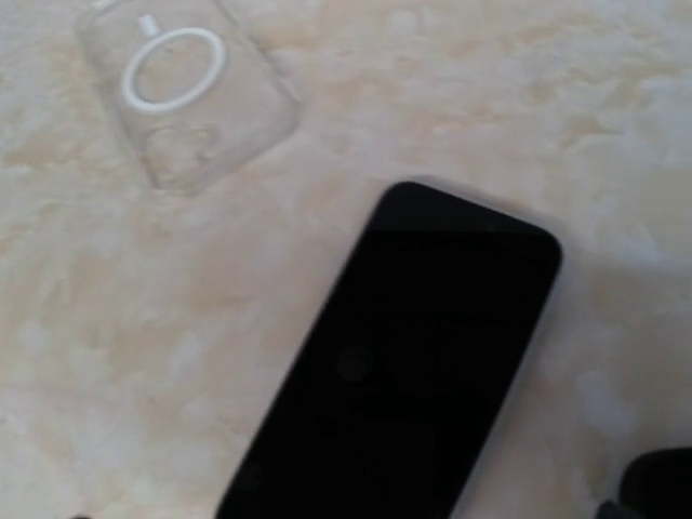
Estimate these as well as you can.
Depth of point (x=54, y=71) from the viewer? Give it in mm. Maybe 282 mm.
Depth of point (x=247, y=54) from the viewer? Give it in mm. It's about 255 mm away.
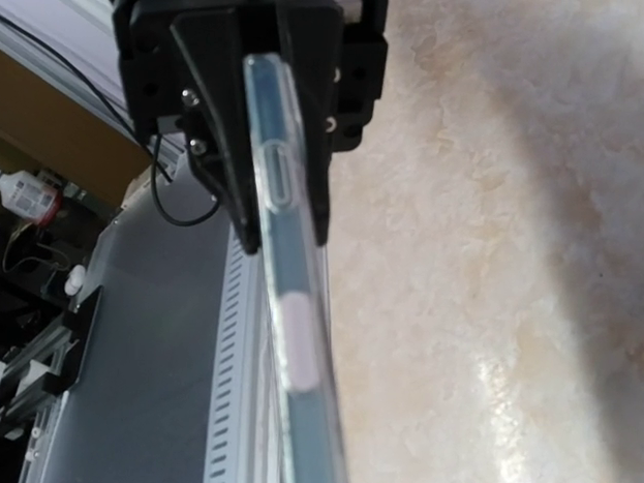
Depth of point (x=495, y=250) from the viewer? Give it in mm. Maybe 296 mm.
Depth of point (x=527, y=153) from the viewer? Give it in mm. It's about 315 mm away.
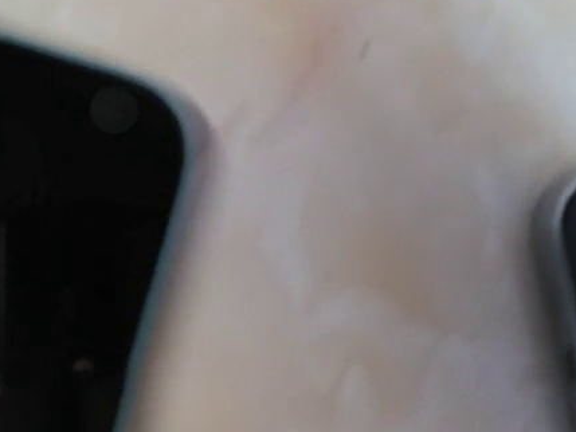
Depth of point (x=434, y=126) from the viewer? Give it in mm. Maybe 125 mm.
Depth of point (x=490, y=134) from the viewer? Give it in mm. It's about 129 mm away.
